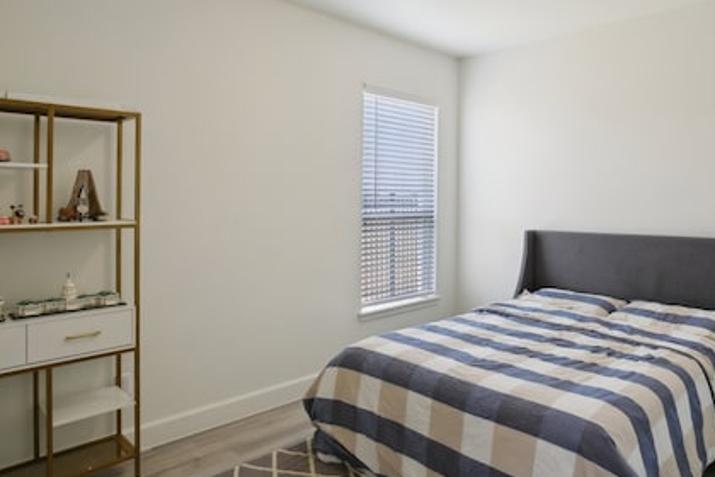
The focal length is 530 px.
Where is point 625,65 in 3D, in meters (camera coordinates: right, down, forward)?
(1.91, -1.23, 3.49)

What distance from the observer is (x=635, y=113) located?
346 centimetres

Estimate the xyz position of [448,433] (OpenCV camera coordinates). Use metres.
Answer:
(0.37, 0.76, 2.12)

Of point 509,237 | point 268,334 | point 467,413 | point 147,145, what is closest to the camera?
point 467,413

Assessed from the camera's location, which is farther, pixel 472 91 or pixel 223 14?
pixel 472 91

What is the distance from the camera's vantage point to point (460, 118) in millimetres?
4613

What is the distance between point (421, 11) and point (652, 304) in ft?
7.90

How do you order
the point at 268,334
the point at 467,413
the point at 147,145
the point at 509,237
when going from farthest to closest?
1. the point at 509,237
2. the point at 268,334
3. the point at 147,145
4. the point at 467,413

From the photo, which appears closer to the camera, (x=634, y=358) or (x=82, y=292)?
(x=634, y=358)

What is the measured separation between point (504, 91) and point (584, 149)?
0.89m

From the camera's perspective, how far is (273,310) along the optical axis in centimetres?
353

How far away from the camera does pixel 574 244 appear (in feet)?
12.3

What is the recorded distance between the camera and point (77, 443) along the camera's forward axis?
285cm

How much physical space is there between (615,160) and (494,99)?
119 centimetres

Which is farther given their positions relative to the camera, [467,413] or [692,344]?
[692,344]

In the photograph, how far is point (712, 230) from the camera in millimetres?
3146

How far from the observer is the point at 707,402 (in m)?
2.24

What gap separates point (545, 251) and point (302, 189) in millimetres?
1886

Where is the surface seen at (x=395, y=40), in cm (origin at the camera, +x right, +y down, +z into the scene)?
(31, -156, 403)

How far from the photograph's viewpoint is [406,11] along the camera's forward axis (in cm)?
343

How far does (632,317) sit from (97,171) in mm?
2991

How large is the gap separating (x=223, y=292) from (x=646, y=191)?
9.32 feet

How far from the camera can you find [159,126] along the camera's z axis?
2957 millimetres
